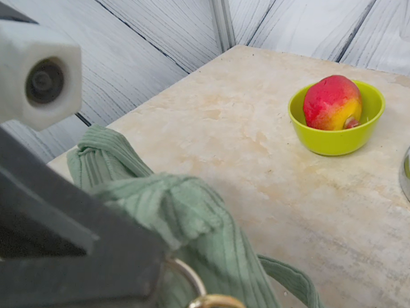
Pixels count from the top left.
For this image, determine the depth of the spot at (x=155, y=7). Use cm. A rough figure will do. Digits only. 59
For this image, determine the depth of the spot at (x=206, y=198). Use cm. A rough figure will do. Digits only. 9
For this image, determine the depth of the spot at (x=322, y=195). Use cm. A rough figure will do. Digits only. 31
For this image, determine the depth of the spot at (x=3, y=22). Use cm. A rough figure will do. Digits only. 13
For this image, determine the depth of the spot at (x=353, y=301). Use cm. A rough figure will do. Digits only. 22
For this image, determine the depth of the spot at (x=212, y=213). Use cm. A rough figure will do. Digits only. 9
